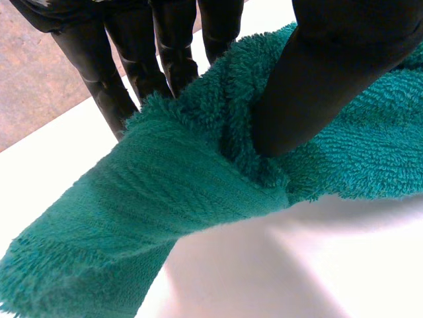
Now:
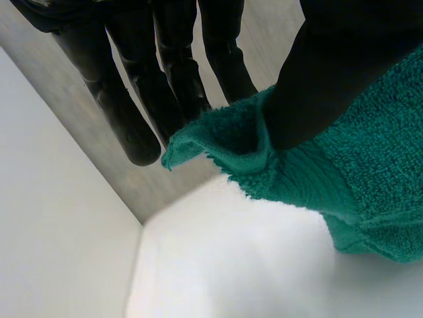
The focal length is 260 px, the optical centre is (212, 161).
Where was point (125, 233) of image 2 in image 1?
out of view
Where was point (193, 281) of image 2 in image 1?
out of view
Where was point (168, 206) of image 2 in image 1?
[7, 148]
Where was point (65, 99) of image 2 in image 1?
out of view
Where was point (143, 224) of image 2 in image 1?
out of view
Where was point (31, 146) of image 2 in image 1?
out of view
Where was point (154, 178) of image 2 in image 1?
out of view
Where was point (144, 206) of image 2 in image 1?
out of view
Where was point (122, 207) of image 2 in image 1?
out of view
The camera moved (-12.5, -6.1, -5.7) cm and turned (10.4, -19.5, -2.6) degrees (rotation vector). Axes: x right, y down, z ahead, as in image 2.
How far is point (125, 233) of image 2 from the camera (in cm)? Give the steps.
In image 1: out of view, so can't triangulate
Depth by eye: about 66.8 cm
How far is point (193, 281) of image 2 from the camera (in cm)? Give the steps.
In image 1: out of view, so can't triangulate
Depth by eye: about 43.9 cm
